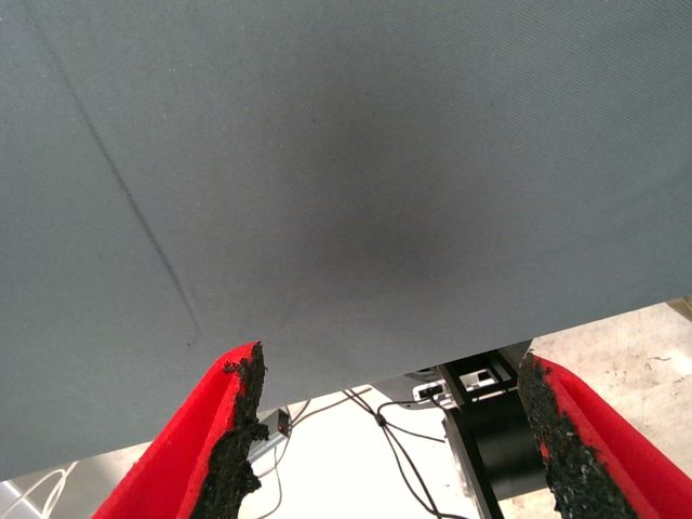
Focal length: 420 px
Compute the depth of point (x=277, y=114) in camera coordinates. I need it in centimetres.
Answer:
19.4 cm
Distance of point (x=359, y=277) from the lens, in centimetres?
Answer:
23.9 cm
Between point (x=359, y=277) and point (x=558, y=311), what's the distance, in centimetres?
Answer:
13.2 cm
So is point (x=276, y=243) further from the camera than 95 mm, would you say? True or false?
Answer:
True
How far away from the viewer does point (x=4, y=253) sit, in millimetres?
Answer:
209 mm
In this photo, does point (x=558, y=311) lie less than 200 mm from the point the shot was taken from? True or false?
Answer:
False
